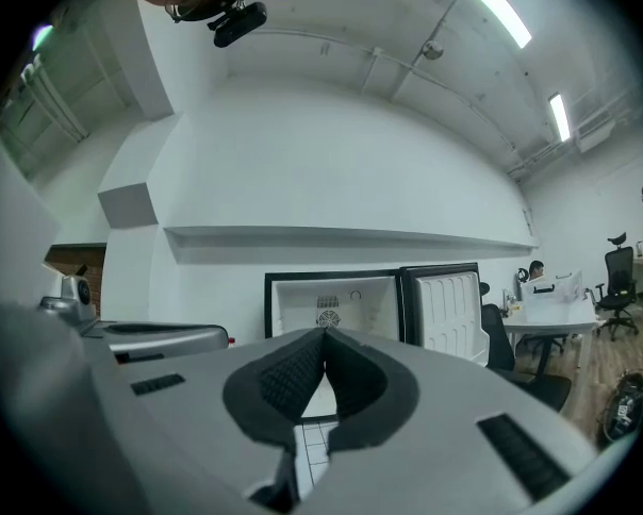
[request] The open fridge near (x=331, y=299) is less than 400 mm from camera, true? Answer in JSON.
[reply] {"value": false}
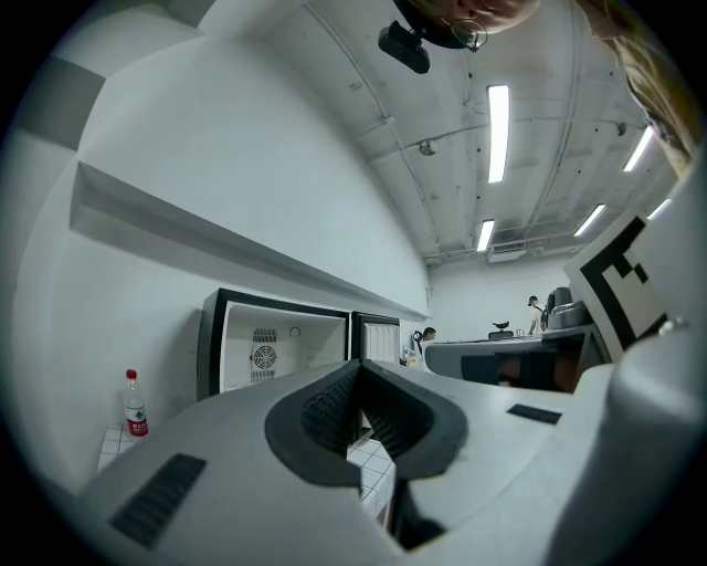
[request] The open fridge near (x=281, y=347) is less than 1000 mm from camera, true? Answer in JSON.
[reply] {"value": true}
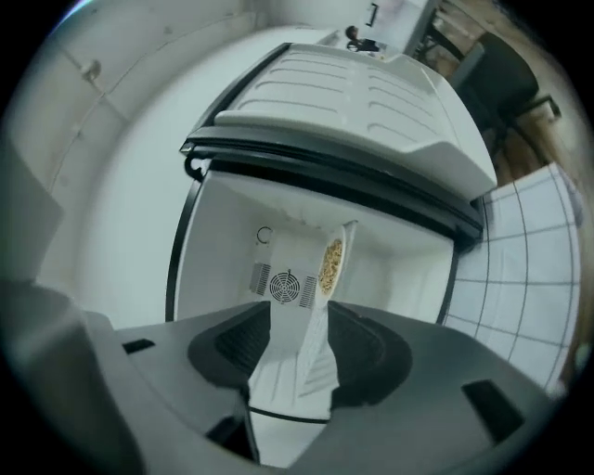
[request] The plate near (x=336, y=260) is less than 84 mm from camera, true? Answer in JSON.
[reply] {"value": false}
